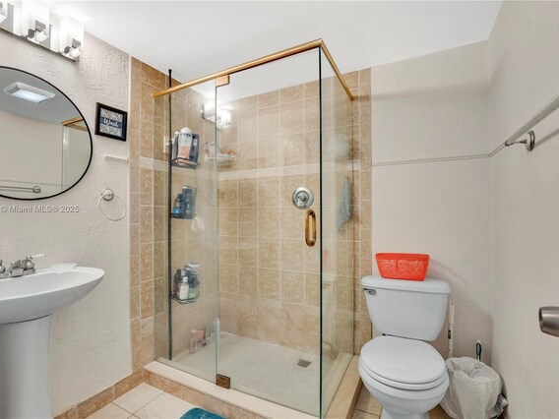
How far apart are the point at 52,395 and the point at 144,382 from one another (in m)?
0.57

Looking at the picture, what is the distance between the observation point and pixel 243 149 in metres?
2.07

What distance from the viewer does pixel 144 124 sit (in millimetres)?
1903

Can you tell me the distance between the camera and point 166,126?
2.03 meters

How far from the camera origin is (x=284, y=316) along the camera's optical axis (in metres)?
2.11

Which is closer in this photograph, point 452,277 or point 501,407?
point 501,407

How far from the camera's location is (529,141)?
45.4 inches

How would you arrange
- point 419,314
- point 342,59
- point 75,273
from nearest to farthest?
1. point 75,273
2. point 419,314
3. point 342,59

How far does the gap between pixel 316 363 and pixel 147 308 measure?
1.23 metres

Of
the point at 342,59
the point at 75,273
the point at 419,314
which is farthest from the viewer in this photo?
the point at 342,59

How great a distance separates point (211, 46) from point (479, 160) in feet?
6.14

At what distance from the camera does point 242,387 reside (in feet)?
5.40

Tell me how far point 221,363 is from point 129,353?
0.63 m

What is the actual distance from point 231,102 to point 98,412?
2131mm

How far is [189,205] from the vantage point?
2.00m

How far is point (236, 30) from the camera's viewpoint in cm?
163

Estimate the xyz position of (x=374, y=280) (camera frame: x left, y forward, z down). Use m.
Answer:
(-0.60, 1.77, 0.45)

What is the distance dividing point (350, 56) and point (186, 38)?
111 cm

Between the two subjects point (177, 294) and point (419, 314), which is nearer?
point (419, 314)

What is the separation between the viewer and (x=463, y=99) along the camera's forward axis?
1.83 metres

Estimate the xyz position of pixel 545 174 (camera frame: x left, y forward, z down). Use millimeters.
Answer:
(-980, 1055, -129)

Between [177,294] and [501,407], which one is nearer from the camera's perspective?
[501,407]

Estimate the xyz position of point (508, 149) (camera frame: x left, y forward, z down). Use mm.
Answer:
(-1162, 1449, -304)
